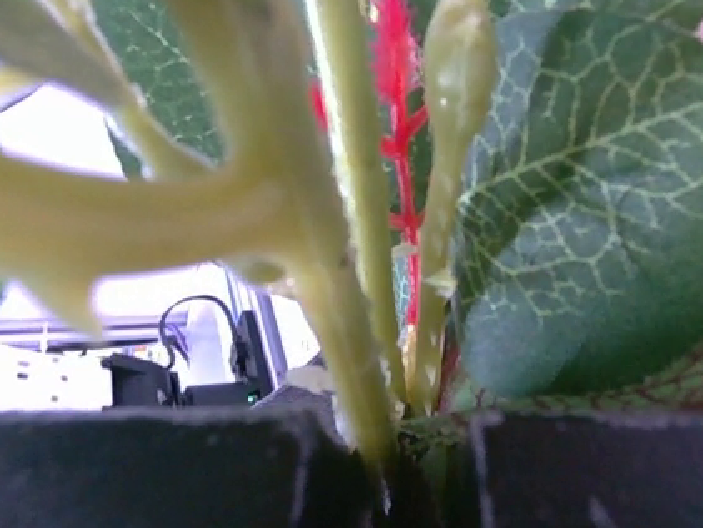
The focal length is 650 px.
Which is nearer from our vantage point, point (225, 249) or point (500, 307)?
point (225, 249)

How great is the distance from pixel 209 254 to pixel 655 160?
0.06 meters

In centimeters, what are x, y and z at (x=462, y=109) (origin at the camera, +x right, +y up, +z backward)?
(1.6, 2.3, -9.3)

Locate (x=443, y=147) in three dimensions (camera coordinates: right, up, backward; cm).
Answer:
(1.4, 1.7, -9.6)

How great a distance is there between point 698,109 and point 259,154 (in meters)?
0.06

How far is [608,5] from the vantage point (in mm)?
86

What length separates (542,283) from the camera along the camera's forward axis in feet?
0.31

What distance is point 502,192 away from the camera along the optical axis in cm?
9.6

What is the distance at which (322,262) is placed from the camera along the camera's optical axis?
6.8cm

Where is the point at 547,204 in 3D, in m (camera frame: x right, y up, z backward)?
(0.029, 0.009, -0.093)

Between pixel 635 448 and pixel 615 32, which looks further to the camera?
pixel 615 32

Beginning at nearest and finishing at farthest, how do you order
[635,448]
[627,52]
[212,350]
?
[635,448] < [627,52] < [212,350]

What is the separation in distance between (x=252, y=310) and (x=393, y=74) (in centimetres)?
57.5

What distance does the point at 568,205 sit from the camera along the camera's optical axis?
0.301 feet

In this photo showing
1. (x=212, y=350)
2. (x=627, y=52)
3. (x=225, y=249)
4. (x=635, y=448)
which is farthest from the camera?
(x=212, y=350)

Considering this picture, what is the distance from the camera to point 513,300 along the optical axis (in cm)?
9.7

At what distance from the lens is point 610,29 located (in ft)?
0.28

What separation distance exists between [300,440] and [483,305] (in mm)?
70

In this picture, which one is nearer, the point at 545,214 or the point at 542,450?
the point at 542,450

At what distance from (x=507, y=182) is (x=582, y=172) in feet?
0.04

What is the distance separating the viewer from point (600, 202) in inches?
3.53

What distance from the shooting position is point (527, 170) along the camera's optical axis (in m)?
0.09

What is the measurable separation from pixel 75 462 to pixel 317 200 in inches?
1.43
